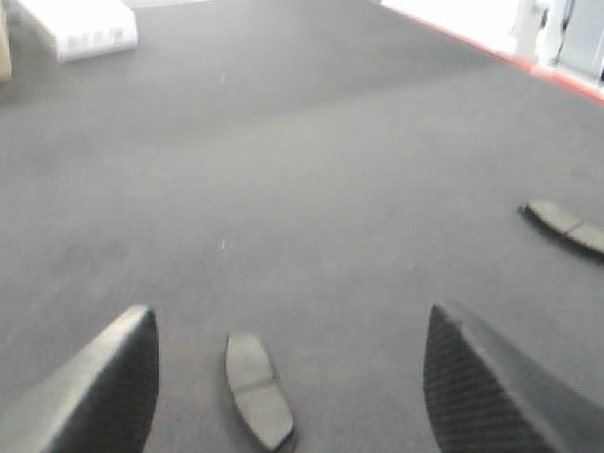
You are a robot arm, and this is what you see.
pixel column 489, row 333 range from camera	4.4 inches
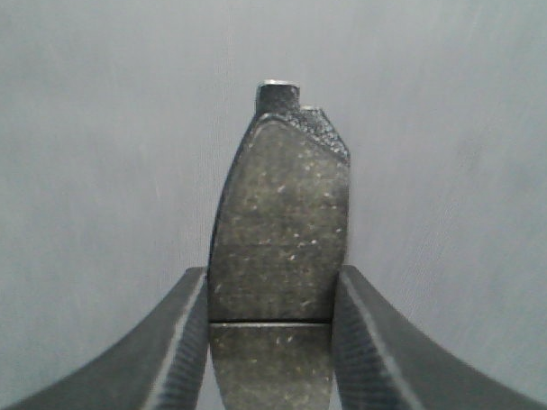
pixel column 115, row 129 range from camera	15.7 inches
